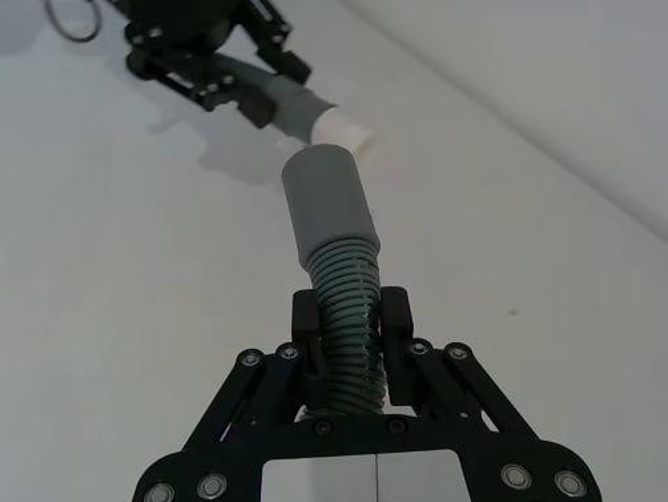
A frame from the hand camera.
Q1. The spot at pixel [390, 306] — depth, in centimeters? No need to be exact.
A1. Roughly 16 cm.

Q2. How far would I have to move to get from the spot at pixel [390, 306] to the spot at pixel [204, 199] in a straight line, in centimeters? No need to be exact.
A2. Somewhere around 26 cm.

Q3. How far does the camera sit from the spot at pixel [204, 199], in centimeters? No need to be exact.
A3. The spot at pixel [204, 199] sits about 39 cm away.

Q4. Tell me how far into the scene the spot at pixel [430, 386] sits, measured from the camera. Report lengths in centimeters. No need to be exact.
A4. Maybe 14 cm.

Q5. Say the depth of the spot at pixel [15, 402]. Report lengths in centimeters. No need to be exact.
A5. Maybe 27 cm.

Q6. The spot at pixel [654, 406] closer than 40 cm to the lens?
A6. yes

